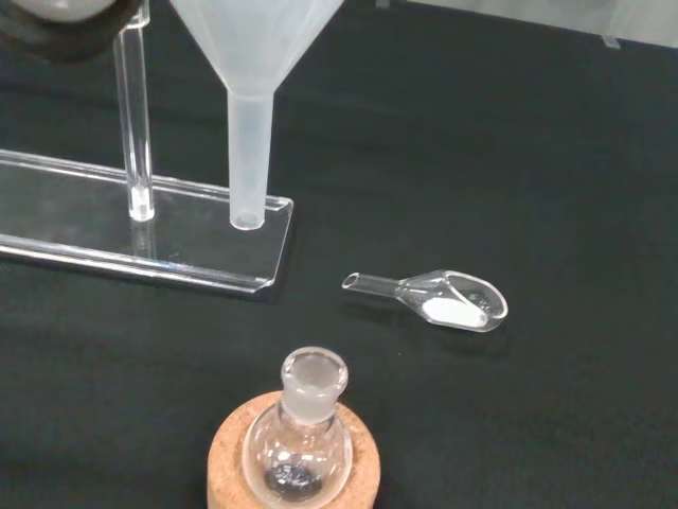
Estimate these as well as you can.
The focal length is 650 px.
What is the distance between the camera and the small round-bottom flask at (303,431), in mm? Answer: It's about 266 millimetres away.
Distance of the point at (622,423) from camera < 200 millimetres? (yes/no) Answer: No.
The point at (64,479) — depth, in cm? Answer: I'd say 30.2 centimetres.
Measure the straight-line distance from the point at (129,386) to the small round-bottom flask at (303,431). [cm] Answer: 12.6 centimetres
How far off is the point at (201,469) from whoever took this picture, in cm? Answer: The point at (201,469) sits about 31.6 centimetres away.
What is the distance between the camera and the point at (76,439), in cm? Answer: Depth: 31.9 centimetres.
